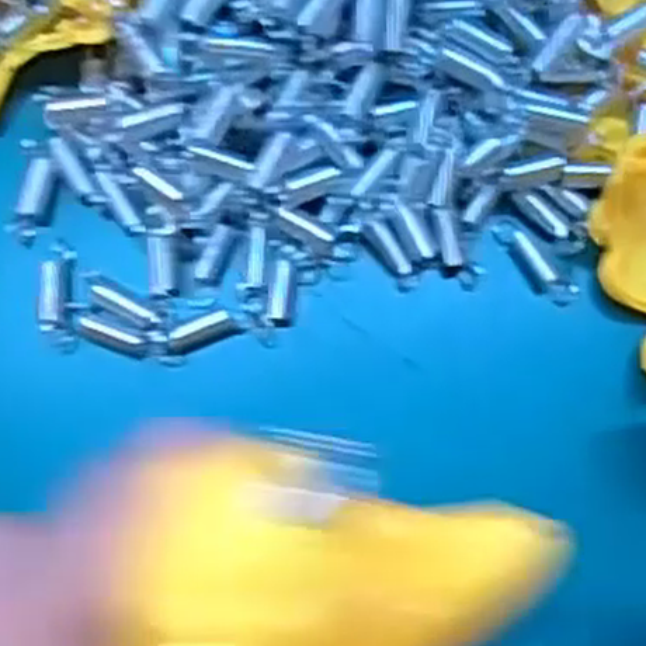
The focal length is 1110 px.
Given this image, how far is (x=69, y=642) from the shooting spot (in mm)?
191

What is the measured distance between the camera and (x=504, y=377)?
297 mm

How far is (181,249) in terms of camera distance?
11.76 inches

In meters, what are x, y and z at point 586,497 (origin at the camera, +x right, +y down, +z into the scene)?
(0.070, 0.047, 0.288)

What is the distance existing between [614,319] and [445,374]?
0.157 feet

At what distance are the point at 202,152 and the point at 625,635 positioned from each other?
0.17 metres

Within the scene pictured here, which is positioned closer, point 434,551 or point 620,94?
point 434,551

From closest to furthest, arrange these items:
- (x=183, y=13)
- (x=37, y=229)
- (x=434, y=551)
1. (x=434, y=551)
2. (x=183, y=13)
3. (x=37, y=229)

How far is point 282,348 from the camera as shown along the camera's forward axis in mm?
303

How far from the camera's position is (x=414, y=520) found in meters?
0.17

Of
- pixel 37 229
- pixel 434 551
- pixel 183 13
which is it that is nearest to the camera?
pixel 434 551

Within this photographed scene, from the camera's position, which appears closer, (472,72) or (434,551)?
(434,551)

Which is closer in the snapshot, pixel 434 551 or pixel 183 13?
pixel 434 551

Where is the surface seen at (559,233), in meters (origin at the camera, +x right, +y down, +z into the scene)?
(0.064, -0.024, 0.295)

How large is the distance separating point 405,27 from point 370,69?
14mm

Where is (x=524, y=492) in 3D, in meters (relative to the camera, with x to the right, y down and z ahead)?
(0.054, 0.046, 0.292)

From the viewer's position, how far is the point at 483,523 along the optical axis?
0.573ft

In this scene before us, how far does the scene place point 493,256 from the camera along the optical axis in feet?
1.00

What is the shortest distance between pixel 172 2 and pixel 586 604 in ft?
0.60

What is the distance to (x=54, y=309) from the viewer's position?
297mm

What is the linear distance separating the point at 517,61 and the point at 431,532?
6.04 inches

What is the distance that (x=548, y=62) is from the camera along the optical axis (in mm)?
279

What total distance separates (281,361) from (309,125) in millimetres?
62
